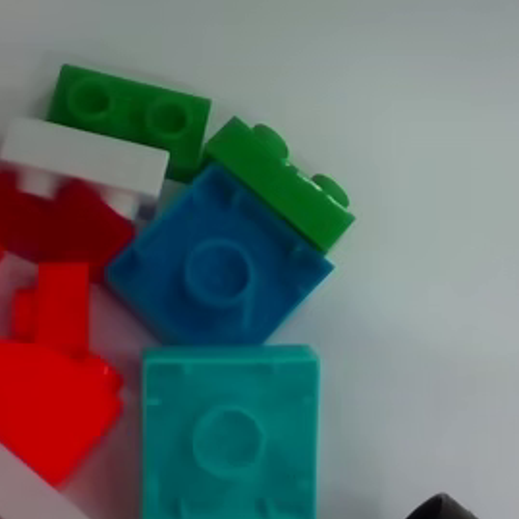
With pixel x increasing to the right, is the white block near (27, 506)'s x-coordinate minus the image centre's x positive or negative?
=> Negative.
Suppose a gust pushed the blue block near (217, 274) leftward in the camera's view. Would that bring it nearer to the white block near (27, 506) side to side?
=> Yes.
